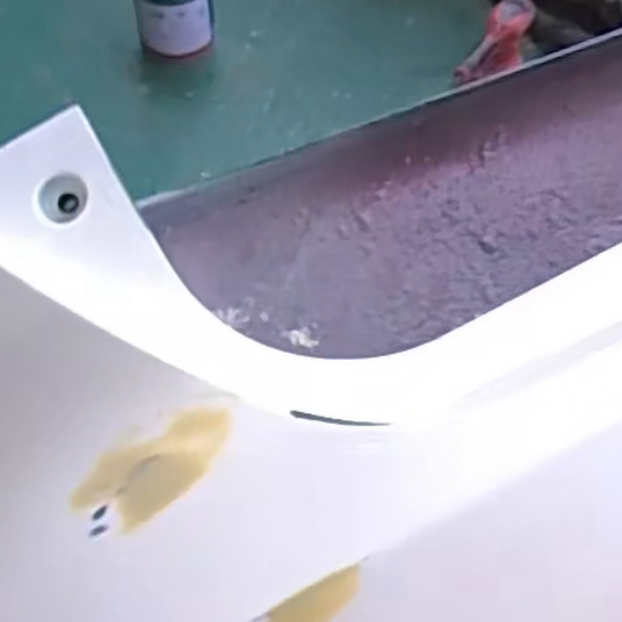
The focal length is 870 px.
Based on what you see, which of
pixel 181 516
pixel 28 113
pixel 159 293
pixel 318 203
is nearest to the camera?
pixel 181 516

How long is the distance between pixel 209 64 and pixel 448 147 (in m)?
1.297

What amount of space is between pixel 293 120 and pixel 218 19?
0.312 meters

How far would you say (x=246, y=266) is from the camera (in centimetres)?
52.8

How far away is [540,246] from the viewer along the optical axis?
0.545 meters

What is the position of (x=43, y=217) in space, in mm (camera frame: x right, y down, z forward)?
(-150, -52, 487)

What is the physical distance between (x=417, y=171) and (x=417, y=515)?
11.53 inches

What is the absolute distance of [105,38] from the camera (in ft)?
5.787

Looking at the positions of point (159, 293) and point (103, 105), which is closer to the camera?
point (159, 293)

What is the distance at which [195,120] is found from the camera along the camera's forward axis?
1.689 m

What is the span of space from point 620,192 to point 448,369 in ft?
0.845

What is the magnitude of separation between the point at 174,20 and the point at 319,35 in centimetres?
31.6

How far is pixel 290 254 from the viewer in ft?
1.750

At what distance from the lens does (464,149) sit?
571mm

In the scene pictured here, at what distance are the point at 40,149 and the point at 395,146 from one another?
0.712ft

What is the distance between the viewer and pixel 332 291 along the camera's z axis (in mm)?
524

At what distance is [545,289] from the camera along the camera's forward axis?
0.427 metres

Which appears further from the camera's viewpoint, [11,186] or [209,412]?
[11,186]

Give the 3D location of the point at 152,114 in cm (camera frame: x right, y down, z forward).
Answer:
(-30.5, -37.8, 167.6)

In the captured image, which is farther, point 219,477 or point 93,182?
point 93,182

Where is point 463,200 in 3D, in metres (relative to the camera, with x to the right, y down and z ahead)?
(0.098, -0.071, 0.556)

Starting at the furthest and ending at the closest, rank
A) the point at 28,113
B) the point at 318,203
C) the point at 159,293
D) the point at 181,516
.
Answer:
1. the point at 28,113
2. the point at 318,203
3. the point at 159,293
4. the point at 181,516

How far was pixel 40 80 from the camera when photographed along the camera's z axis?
170.8 cm
